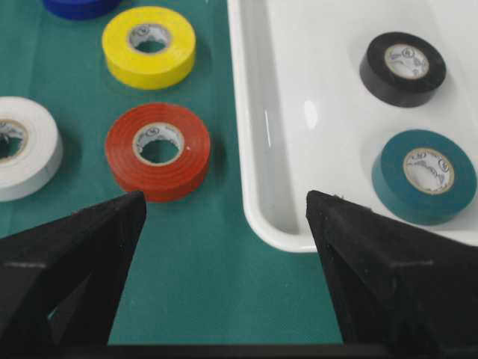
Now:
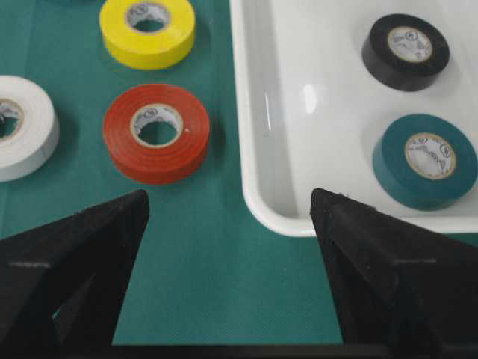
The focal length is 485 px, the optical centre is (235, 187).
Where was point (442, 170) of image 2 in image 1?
[441, 185]
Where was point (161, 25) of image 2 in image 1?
[162, 45]
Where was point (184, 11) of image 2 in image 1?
[185, 32]
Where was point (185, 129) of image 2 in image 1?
[186, 147]
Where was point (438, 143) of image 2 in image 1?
[437, 158]
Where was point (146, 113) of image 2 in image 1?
[147, 132]
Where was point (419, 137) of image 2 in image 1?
[417, 153]
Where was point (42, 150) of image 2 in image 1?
[47, 169]
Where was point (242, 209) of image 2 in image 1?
[243, 226]
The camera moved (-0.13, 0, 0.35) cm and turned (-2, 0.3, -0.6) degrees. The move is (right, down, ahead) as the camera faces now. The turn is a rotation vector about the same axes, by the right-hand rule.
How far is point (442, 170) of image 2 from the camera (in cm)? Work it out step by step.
Same point in image 1: (441, 185)
Lens distortion: small
With the camera's turn undone = (441, 185) rotated by (2, -0.3, 0.6) degrees = (438, 170)
Shift in x = 438 - 442 = -4 px, too small to triangulate
Estimated depth: about 33.6 cm
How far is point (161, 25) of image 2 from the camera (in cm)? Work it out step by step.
Same point in image 1: (162, 45)
Lens distortion: small
With the camera's turn undone = (162, 45) rotated by (2, -0.3, 0.6) degrees = (160, 26)
Shift in x = 160 - 161 = -1 px, too small to triangulate
Estimated depth: about 39.6 cm
